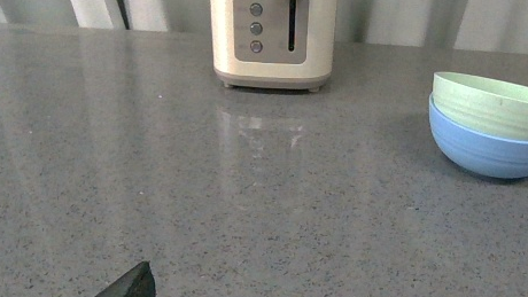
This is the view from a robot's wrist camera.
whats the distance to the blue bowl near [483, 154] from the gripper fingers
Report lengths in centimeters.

31.9 cm

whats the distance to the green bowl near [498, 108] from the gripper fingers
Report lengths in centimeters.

30.8 cm

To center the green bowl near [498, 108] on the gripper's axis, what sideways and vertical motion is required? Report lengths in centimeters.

right: 14.9 cm; down: 5.9 cm

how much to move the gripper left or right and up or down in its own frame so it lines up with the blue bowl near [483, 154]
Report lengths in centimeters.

right: 14.7 cm; down: 10.0 cm

